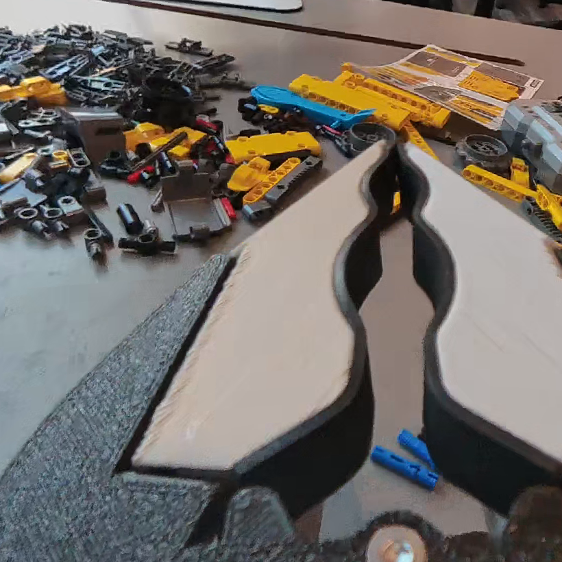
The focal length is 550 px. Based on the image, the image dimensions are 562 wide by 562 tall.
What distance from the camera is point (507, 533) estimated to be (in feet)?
0.192

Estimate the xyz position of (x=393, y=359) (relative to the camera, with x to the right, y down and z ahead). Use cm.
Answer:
(4.8, 3.1, 23.2)

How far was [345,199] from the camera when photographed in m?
0.109

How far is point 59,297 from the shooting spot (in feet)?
0.833

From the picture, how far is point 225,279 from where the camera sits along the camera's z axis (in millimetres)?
95

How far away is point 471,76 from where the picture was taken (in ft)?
1.581

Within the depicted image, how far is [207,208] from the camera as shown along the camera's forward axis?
0.299 meters

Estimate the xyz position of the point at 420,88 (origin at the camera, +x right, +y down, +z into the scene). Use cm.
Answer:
(11.7, -16.5, 43.4)

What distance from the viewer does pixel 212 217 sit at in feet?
0.969

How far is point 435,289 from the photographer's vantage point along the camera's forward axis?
0.338ft

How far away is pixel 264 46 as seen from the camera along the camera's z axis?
0.489 meters
